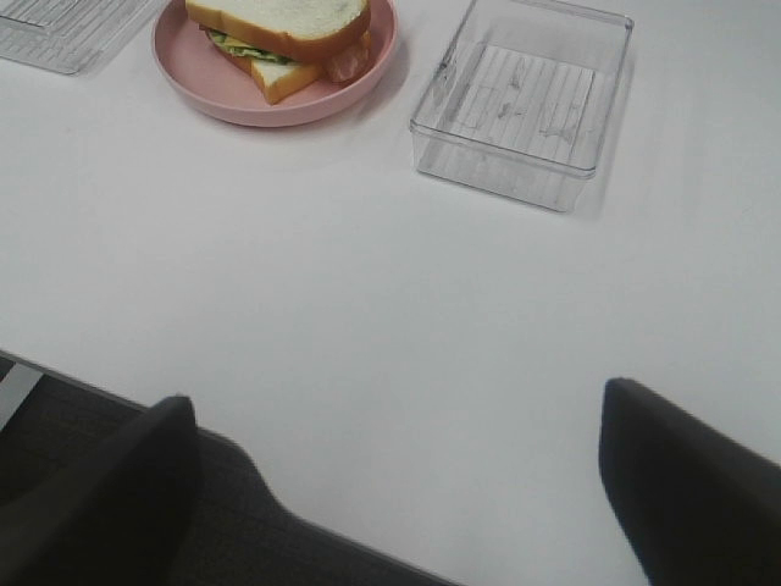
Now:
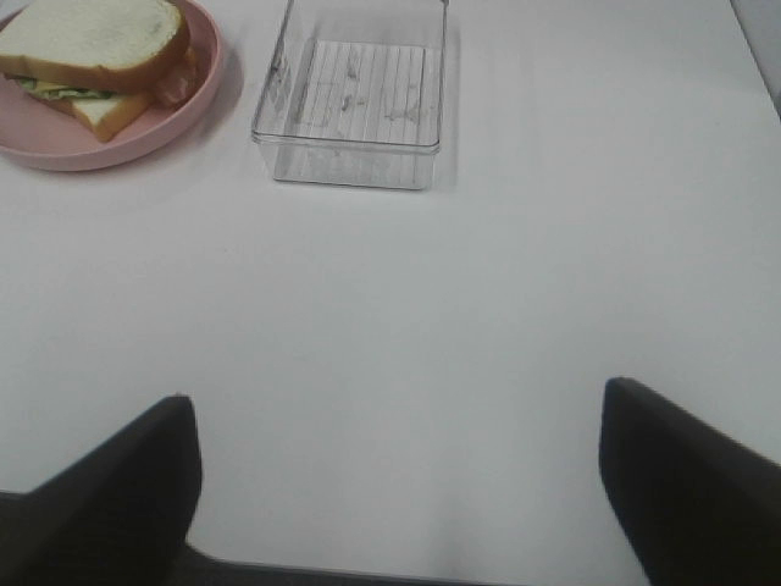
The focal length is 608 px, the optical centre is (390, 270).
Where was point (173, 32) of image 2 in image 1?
[357, 13]
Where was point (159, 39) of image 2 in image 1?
[342, 18]
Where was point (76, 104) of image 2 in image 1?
[255, 64]
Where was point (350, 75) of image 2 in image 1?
[514, 84]
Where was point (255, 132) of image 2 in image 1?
[413, 122]
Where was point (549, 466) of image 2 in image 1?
hidden
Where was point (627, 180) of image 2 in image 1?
out of view
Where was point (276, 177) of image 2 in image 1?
[420, 169]
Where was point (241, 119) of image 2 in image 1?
[399, 106]
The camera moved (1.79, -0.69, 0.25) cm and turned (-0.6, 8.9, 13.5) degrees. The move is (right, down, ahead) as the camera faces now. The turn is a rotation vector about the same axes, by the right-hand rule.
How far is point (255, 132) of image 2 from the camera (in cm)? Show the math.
In image 1: (413, 122)
Lens distortion: small
With the camera's turn undone = (413, 122) rotated by (0.6, -8.9, -13.5) degrees = (282, 124)
Disparity in x = 282 - 255 = 27 px
Pixels from centre = 282 - 390 = -108 px
Depth = (focal length * move right - pixels from centre * move ahead) / disparity = (608 * 1.79 - (-108) * 0.25) / 27 = (1088.32 - (-27)) / 27 = 1115.32 / 27 = 41.3 cm
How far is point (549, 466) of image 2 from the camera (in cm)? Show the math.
In image 1: hidden, so can't triangulate
Depth by eye: about 34.1 cm
